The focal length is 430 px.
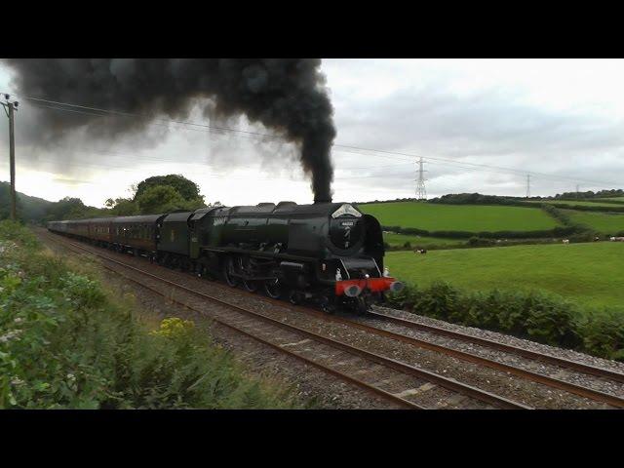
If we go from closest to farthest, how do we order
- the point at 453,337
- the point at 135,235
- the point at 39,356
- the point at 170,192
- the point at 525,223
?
1. the point at 39,356
2. the point at 453,337
3. the point at 135,235
4. the point at 525,223
5. the point at 170,192

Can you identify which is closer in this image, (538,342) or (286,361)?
(286,361)

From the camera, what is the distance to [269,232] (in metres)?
14.6

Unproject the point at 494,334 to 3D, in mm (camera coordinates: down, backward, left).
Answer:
(2531, -10898, -4585)

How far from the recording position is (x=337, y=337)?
10.2 metres

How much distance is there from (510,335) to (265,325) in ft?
20.5

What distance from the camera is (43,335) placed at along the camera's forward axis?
454 cm

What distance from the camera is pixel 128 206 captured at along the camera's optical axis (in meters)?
62.3

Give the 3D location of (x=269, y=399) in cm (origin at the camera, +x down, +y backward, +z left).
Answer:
(188, -494, 48)

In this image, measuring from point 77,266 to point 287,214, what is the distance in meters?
7.13

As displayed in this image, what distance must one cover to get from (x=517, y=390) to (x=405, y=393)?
1.89 metres

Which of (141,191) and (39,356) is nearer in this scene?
(39,356)

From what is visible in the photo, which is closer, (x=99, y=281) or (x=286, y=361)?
(x=286, y=361)

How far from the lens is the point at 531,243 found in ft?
114

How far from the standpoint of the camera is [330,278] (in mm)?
12211

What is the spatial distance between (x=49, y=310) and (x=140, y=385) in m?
1.26

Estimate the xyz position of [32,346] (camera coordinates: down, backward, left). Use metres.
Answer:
(0.93, -3.61, 2.32)

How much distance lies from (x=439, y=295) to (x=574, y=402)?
21.2 ft

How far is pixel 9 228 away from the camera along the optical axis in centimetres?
2289

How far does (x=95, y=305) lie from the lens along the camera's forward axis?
8906 mm

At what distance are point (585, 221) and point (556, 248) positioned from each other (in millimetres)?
16664

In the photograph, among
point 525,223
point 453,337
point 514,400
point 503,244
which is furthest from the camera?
point 525,223

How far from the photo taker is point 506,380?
7.58 meters
